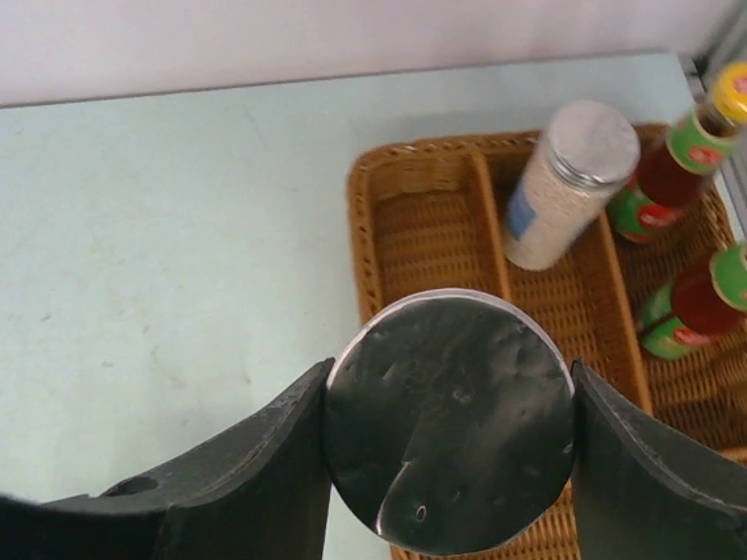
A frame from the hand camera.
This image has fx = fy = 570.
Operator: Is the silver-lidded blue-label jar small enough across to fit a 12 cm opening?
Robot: Yep.
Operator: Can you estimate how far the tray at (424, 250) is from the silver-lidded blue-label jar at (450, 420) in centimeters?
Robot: About 35.9 cm.
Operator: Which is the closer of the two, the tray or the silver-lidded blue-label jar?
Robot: The silver-lidded blue-label jar.
